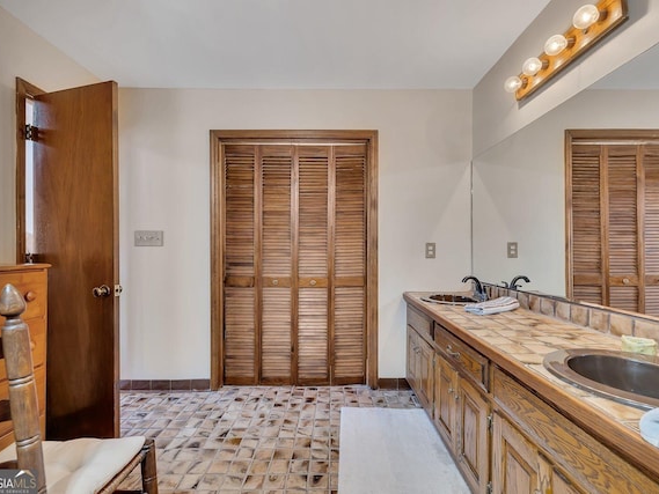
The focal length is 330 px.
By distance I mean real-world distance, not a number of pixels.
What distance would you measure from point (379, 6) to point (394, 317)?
2094 mm

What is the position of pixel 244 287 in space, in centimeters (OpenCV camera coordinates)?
(-70, 33, 275)

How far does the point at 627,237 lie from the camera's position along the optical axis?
136 centimetres

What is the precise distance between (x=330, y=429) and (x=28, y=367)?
5.62 ft

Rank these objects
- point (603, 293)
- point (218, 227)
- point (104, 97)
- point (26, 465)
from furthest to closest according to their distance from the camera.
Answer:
point (218, 227)
point (104, 97)
point (603, 293)
point (26, 465)

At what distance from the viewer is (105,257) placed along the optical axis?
5.87 ft

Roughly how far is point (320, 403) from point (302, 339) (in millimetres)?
507

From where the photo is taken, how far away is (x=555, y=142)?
68.9 inches

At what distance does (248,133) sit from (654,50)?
238cm

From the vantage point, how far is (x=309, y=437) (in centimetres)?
206

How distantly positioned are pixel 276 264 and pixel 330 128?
119 centimetres

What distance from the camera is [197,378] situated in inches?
107

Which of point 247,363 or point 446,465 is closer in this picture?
point 446,465

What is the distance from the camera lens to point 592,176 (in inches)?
59.3

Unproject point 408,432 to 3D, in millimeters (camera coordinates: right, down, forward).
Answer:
(501, 1177, 2110)

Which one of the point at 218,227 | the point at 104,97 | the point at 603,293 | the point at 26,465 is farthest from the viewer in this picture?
the point at 218,227

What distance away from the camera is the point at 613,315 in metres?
1.43

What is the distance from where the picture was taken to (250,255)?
9.01 feet

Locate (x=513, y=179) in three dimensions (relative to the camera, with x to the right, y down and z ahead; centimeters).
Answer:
(123, -45, 220)

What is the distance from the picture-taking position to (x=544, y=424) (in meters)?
0.98

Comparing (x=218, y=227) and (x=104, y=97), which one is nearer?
(x=104, y=97)

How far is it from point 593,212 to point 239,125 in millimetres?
2428

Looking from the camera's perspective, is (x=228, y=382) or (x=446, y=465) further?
(x=228, y=382)
